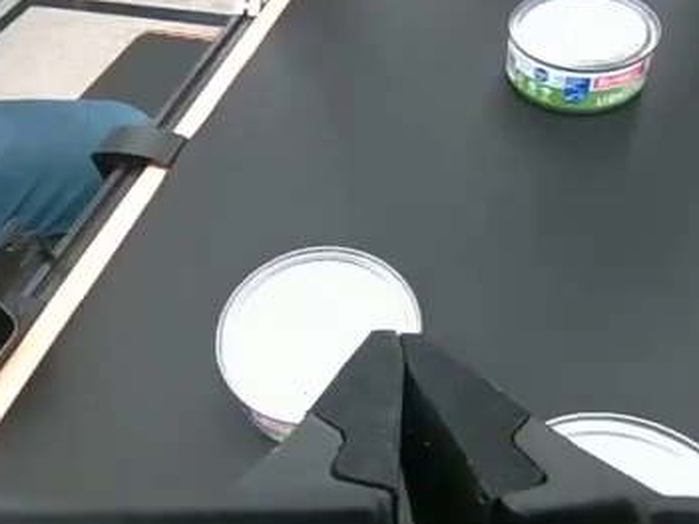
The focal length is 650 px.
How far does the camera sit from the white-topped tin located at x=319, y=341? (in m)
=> Approximately 0.27m.
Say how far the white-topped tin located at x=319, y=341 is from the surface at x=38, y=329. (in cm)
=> It comes to 16cm.
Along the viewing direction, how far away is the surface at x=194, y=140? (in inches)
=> About 16in.
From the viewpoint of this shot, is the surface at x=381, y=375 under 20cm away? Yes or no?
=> yes
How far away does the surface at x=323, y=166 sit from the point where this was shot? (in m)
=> Approximately 0.38m.
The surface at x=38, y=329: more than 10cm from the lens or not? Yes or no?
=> yes
